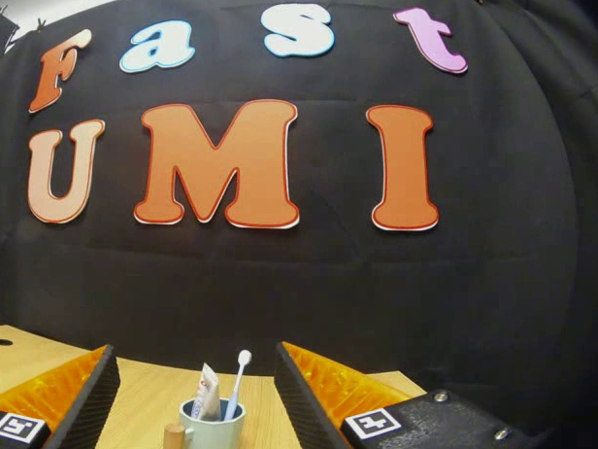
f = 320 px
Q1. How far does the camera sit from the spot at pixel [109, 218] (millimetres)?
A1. Somewhere near 651 millimetres.

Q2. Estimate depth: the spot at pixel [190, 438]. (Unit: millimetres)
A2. About 246 millimetres from the camera.

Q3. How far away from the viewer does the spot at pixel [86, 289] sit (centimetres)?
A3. 64.4 centimetres.

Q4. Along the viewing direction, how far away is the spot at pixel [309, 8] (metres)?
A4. Around 0.661 metres.

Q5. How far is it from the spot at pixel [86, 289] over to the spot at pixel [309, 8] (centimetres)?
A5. That's roughly 104.6 centimetres.

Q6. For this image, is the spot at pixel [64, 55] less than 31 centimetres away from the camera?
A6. Nope.

